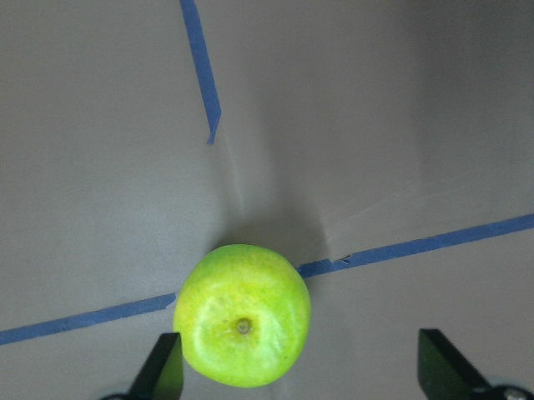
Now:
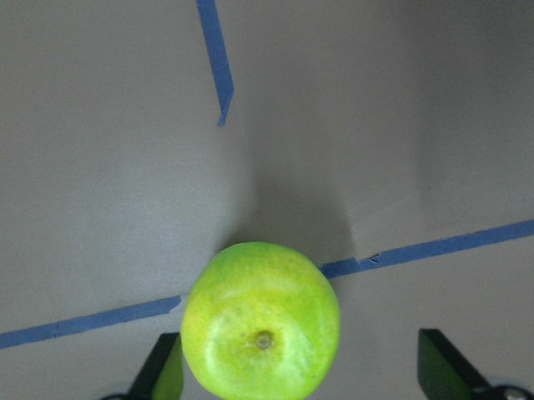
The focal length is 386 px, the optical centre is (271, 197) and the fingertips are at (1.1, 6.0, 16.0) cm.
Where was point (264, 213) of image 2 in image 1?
[248, 220]
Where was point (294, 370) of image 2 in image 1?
[269, 352]
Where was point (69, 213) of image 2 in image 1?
[78, 221]
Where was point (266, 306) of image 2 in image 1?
[244, 296]
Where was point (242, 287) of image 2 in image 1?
[224, 280]
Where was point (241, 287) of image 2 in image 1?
[223, 280]
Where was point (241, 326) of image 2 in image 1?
[223, 313]
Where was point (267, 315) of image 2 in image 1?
[245, 304]
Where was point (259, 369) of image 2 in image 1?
[239, 351]
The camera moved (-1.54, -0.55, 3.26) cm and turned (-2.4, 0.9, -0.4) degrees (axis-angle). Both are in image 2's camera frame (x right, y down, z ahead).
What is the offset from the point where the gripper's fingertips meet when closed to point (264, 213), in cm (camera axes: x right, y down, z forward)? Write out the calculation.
In image 1: (248, 220)
Lens distortion: small
With the camera's turn undone = (248, 220) rotated by (2.4, -0.9, 0.4) degrees = (242, 204)
Disparity in x = 242 - 264 = -22 px
Pixels from centre = 242 - 271 = -29 px
Depth = (focal length × move right - pixels from centre × move ahead) / disparity = (386 × (-1.54) - (-29) × 3.26) / (-22) = (-594.44 - (-94.54)) / (-22) = -499.9 / (-22) = 22.7 cm
Right of the camera = (x - centre x) × depth / focal length = (264 - 271) × 22.7 / 386 = -0.4 cm
Down from the camera = (y - centre y) × depth / focal length = (213 - 197) × 22.7 / 386 = 0.9 cm
From the fingertips = (right, down, depth) - fingertips = (-0.4, 0.9, 22.7) - (1.1, 6.0, 16.0) = (-1.5, -5.1, 6.7) cm
If I closed now, would that point be between the fingertips? no
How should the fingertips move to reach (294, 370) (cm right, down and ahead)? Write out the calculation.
In image 1: (269, 352)
Lens distortion: small
With the camera's turn undone = (269, 352) rotated by (2.4, -0.9, 0.4) degrees = (262, 334)
Disparity in y = 334 - 370 = -36 px
Pixels from centre = 334 - 197 = 137 px
Depth = (focal length × move down - pixels from centre × move ahead) / disparity = (386 × (-0.55) - 137 × 3.26) / (-36) = (-212.3 - 446.62) / (-36) = -658.92 / (-36) = 18.3 cm
Right of the camera = (x - centre x) × depth / focal length = (294 - 271) × 18.3 / 386 = 1.1 cm
Down from the camera = (y - centre y) × depth / focal length = (370 - 197) × 18.3 / 386 = 8.2 cm
From the fingertips = (right, down, depth) - fingertips = (1.1, 8.2, 18.3) - (1.1, 6.0, 16.0) = (0.0, 2.2, 2.3) cm
If I closed now, would that point be between the fingertips? no
